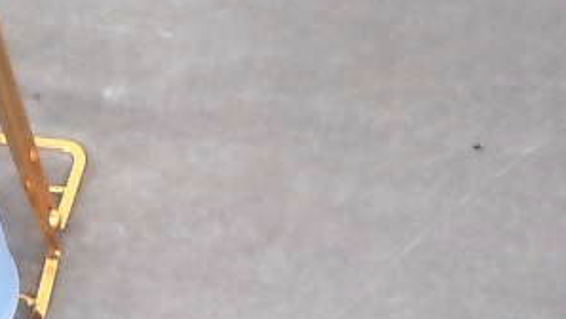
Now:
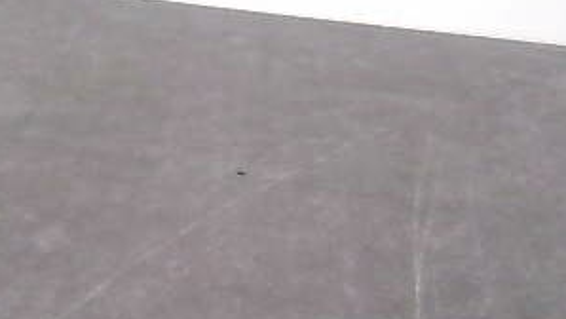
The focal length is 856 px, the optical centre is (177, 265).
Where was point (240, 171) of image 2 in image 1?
[477, 145]
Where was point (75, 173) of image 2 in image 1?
[295, 159]
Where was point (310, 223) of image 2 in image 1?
[553, 229]
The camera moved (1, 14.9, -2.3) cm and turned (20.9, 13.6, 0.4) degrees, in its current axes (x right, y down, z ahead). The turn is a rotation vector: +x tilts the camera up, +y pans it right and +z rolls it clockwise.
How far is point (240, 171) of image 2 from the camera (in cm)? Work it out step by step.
Same point in image 1: (477, 145)
Lens distortion: small
With the camera's turn undone = (477, 145) rotated by (-20.9, -13.6, -0.4) degrees = (264, 460)
Disparity in y = 460 − 171 = 289 px
Pixels from centre = 460 − 265 = 195 px
Depth = (focal length × move down − pixels from centre × move ahead) ÷ disparity = (856 × 14.9 − 195 × (-2.3)) ÷ 289 = (12754.4 − (-448.5)) ÷ 289 = 13202.9 ÷ 289 = 45.7 cm
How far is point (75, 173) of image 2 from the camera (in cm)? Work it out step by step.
Same point in image 1: (295, 159)
Lens distortion: small
With the camera's turn undone = (295, 159) rotated by (-20.9, -13.6, -0.4) degrees = (89, 477)
Disparity in y = 477 − 173 = 304 px
Pixels from centre = 477 − 265 = 212 px
Depth = (focal length × move down − pixels from centre × move ahead) ÷ disparity = (856 × 14.9 − 212 × (-2.3)) ÷ 304 = (12754.4 − (-487.6)) ÷ 304 = 13242 ÷ 304 = 43.6 cm
